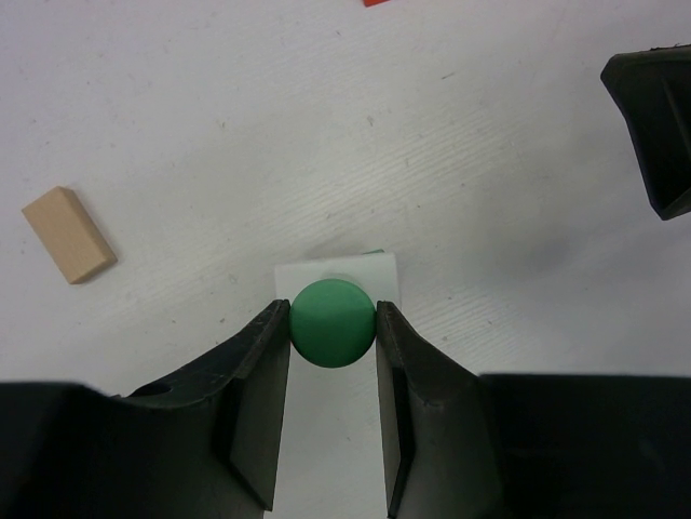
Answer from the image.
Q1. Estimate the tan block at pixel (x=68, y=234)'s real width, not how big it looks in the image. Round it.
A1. 3 cm

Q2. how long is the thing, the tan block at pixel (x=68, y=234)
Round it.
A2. 6 cm

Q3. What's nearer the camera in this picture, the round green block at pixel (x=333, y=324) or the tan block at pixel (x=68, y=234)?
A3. The round green block

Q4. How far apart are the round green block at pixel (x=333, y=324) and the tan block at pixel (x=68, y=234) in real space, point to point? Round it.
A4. 23 cm

